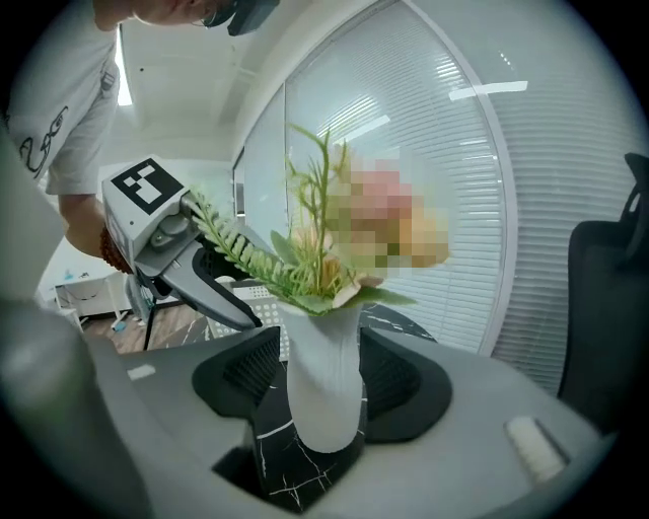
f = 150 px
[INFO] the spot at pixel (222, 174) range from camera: 231.0 cm
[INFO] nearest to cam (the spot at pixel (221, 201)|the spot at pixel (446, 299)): the spot at pixel (446, 299)
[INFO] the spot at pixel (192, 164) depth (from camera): 193.0 cm
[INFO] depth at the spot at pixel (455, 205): 35.9 cm
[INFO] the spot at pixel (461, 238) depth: 36.1 cm
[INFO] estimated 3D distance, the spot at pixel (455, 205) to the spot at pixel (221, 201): 309.8 cm
